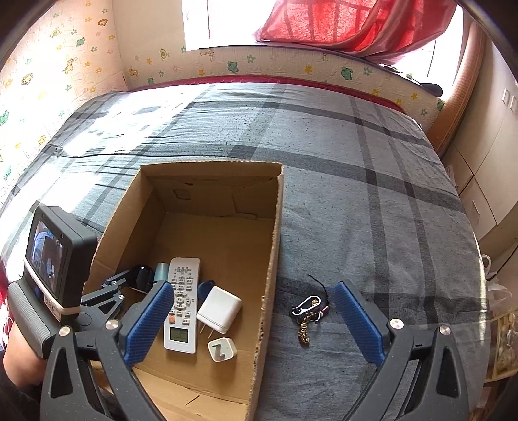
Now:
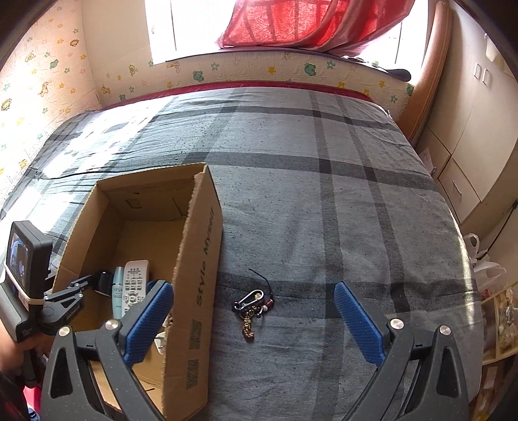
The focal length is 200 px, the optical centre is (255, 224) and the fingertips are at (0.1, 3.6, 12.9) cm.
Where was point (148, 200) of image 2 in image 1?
[202, 192]
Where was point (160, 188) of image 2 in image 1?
[221, 182]
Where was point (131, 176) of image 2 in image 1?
[188, 166]
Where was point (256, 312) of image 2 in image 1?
[314, 318]
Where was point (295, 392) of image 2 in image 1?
[342, 394]
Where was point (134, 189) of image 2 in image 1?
[187, 179]
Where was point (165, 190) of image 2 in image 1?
[227, 184]
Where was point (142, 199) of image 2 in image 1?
[194, 191]
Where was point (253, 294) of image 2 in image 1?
[310, 300]
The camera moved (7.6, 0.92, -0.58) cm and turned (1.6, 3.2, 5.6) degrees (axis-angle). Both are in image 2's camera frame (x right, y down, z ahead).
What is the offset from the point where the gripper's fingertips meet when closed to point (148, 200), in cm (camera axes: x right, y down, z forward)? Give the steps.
Same point in image 1: (202, 192)
Lens distortion: too large to triangulate
Depth by eye ≈ 29.8 cm
Right of the camera ≈ -17.8 cm
Down from the camera ≈ -4.0 cm
From the fingertips = (right, down, depth) - fingertips = (-17.8, -4.0, 29.8) - (0.1, 3.6, 12.9) = (-17.9, -7.6, 16.9) cm
Between the fingers? no
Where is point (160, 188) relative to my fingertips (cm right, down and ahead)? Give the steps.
Same point in image 1: (221, 182)
Lens distortion: too large to triangulate
Depth by eye ≈ 27.6 cm
Right of the camera ≈ -14.5 cm
Down from the camera ≈ -5.4 cm
From the fingertips = (right, down, depth) - fingertips = (-14.5, -5.4, 27.6) - (0.1, 3.6, 12.9) = (-14.6, -9.0, 14.7) cm
Between the fingers? no
